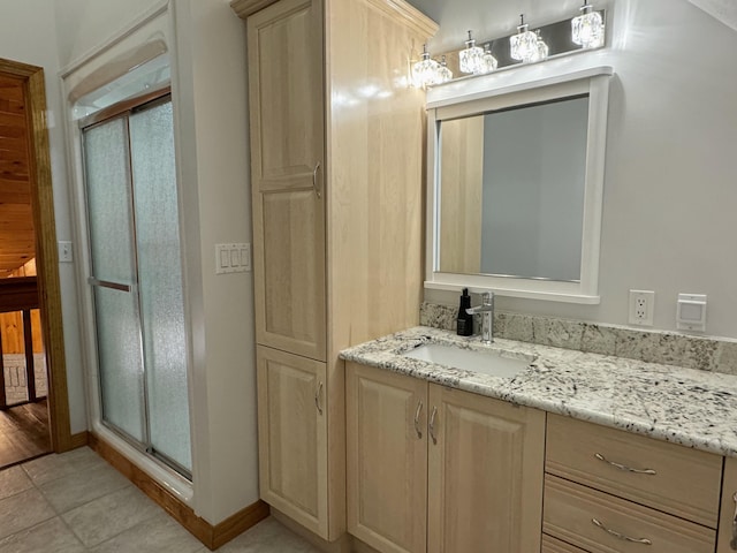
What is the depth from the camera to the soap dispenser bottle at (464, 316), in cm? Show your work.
Edges: (465, 287), (464, 336)
Physical size across the view: about 20.4 cm
Size in the image = sqrt((465 - 464)^2 + (336 - 287)^2) = 49 px
Focal length: about 440 px
Depth = focal length * physical size / size in the image = 440 * 20.4 / 49 = 183.2 cm
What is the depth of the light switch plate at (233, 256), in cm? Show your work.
Edges: (215, 258), (251, 258)
Physical size across the view: about 14.3 cm
Size in the image = 251 - 215 = 36 px
Depth = focal length * physical size / size in the image = 440 * 14.3 / 36 = 174.8 cm
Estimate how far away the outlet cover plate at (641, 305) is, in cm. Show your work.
Edges: (641, 290), (641, 326)
Physical size across the view: about 12.2 cm
Size in the image = 326 - 290 = 36 px
Depth = focal length * physical size / size in the image = 440 * 12.2 / 36 = 149.1 cm
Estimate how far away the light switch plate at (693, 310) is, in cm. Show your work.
Edges: (691, 293), (691, 330)
Physical size across the view: about 12.0 cm
Size in the image = 330 - 293 = 37 px
Depth = focal length * physical size / size in the image = 440 * 12.0 / 37 = 142.7 cm
